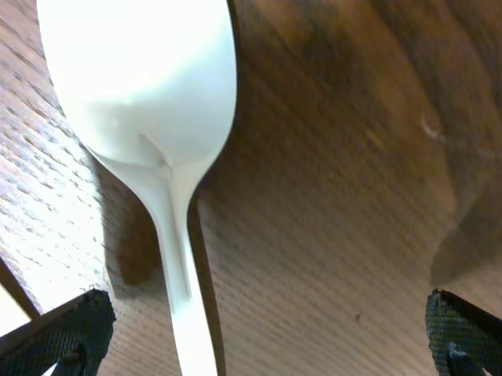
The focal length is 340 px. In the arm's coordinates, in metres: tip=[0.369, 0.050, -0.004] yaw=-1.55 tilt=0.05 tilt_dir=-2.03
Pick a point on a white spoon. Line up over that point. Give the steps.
White spoon: pixel (140, 52)
Where the gripper would land: (261, 290)
Error right in the picture ≈ -0.025 m
Error up in the picture ≈ 0.067 m
Picture right, in the arm's axes = (cos(yaw), sin(yaw)) = (cos(-1.55), sin(-1.55)) = (0.021, -1.000)
Picture up, in the arm's axes = (-sin(yaw), cos(yaw)) = (1.000, 0.021)
Move = error right · picture right + error up · picture up = -0.025 · (0.021, -1.000) + 0.067 · (1.000, 0.021) = (0.066, 0.026) m
New position = tip + move = (0.369, 0.050) + (0.066, 0.026) = (0.435, 0.076) m
Length of the move = √(0.066² + 0.026²) = 0.071 m
Lined up before the move (within 0.02 m)? 0.071 ≥ 0.02, so no
